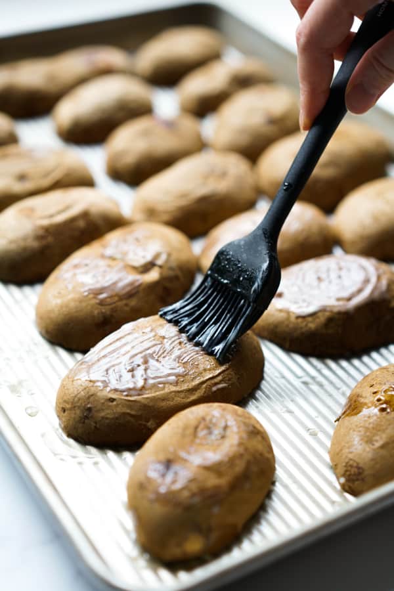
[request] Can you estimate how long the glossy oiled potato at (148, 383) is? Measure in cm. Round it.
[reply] Approximately 10 cm.
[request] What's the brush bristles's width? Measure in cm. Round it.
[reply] 5 cm, roughly.
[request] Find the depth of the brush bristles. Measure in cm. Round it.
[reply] 54 cm.
